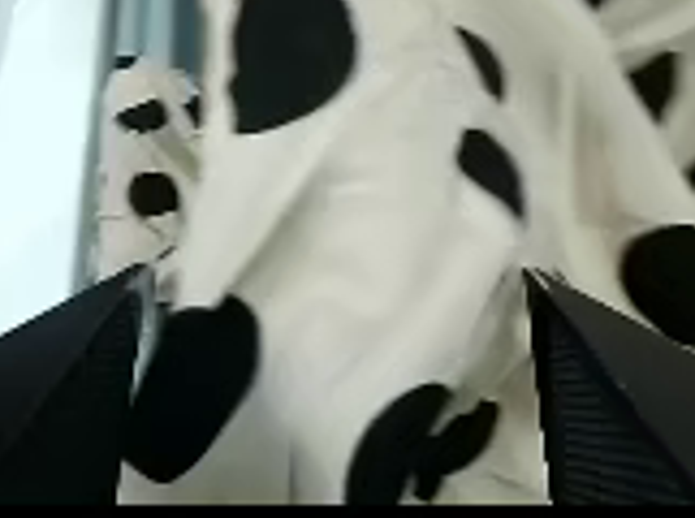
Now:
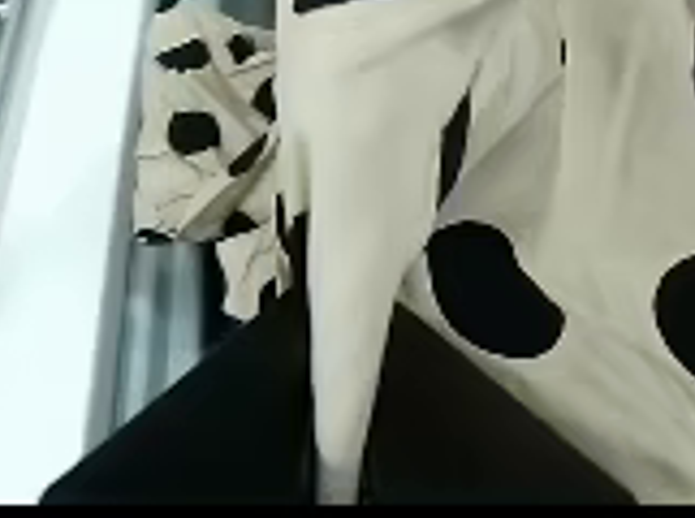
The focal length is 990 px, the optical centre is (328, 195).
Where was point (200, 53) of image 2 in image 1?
[157, 114]
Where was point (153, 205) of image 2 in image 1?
[115, 263]
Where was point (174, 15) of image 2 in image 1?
[131, 75]
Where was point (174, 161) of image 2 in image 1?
[136, 224]
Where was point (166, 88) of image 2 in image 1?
[126, 149]
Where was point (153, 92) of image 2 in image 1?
[114, 153]
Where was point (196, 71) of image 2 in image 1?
[154, 132]
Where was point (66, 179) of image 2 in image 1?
[26, 231]
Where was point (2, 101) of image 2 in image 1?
out of view
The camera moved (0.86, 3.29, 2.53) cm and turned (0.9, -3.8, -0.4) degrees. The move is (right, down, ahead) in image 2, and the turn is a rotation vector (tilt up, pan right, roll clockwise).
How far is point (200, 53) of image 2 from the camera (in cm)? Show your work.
Match in image 1: (157, 114)
Lens distortion: small
Corrected for the turn = (157, 114) rotated by (-0.9, 3.8, 0.4) degrees = (225, 129)
Parallax in y = 129 - 53 = 76 px
Pixels from centre = 129 - 195 = -66 px
Depth = (focal length * move down - pixels from centre * move ahead) / parallax = (990 * 3.29 - (-66) * 2.53) / 76 = (3257.1 - (-166.98)) / 76 = 3424.08 / 76 = 45.1 cm
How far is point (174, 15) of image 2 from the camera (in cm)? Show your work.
Match in image 1: (131, 75)
Lens distortion: small
Corrected for the turn = (131, 75) rotated by (-0.9, 3.8, 0.4) degrees = (200, 91)
Parallax in y = 91 - 15 = 76 px
Pixels from centre = 91 - 195 = -104 px
Depth = (focal length * move down - pixels from centre * move ahead) / parallax = (990 * 3.29 - (-104) * 2.53) / 76 = (3257.1 - (-263.12)) / 76 = 3520.22 / 76 = 46.3 cm
